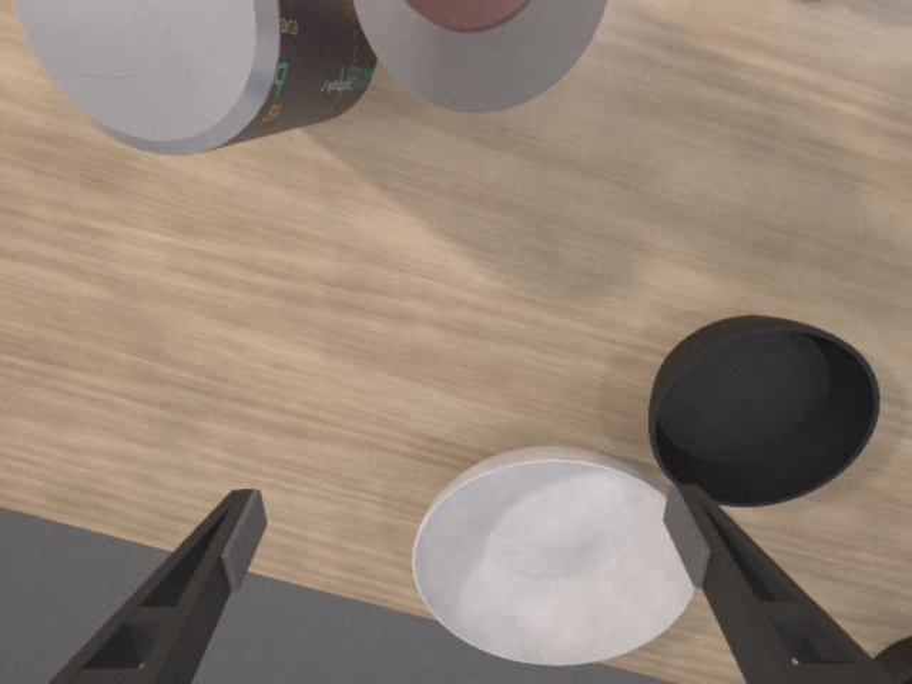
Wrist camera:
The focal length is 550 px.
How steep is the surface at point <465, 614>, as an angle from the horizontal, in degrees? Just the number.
67
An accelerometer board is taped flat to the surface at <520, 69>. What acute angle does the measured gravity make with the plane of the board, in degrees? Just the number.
30
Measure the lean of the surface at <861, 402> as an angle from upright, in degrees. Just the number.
11
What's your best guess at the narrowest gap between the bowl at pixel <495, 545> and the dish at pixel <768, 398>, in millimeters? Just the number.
6
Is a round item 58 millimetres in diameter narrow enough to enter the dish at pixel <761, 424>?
Yes
